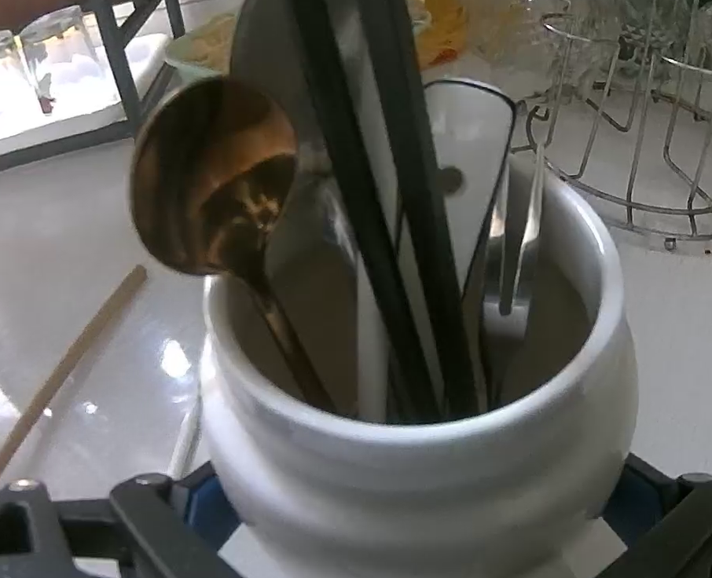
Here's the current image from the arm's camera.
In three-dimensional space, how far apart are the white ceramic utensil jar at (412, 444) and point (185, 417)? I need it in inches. 6.9 in
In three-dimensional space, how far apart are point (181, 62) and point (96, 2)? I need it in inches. 3.0 in
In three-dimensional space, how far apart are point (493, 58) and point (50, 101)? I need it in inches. 13.6 in
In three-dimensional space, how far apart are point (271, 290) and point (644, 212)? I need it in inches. 10.0 in
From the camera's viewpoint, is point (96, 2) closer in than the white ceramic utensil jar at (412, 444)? no
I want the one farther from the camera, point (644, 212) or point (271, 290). point (644, 212)
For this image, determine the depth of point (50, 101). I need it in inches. 15.4 in
